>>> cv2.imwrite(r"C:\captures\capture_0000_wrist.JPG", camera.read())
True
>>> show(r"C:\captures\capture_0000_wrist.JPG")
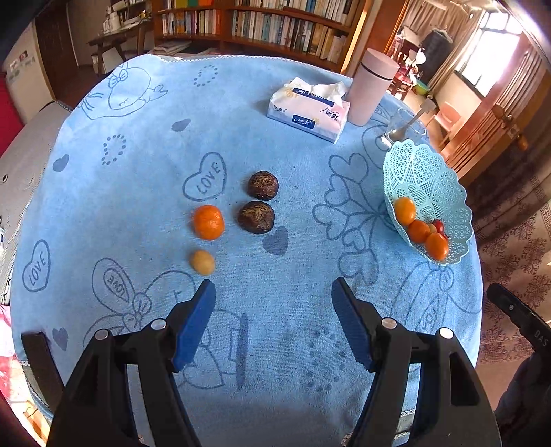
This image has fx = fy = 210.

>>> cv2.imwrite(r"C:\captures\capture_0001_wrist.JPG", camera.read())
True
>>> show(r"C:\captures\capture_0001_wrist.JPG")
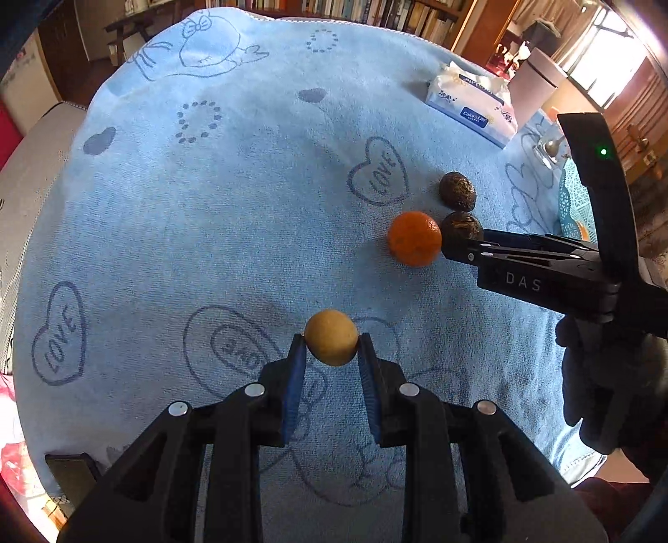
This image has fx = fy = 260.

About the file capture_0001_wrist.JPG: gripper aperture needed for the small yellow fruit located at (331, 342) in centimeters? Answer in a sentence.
The small yellow fruit located at (331, 342) has a width of 2.7cm.
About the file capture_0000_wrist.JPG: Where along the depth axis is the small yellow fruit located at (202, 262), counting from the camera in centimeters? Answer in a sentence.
The small yellow fruit located at (202, 262) has a depth from the camera of 21.1cm.
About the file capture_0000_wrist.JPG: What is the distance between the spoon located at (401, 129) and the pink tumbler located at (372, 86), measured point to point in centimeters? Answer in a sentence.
The 3D distance between the spoon located at (401, 129) and the pink tumbler located at (372, 86) comes to 10.2cm.
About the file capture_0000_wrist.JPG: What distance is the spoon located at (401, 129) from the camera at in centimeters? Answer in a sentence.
The camera sees the spoon located at (401, 129) at a depth of 32.1cm.
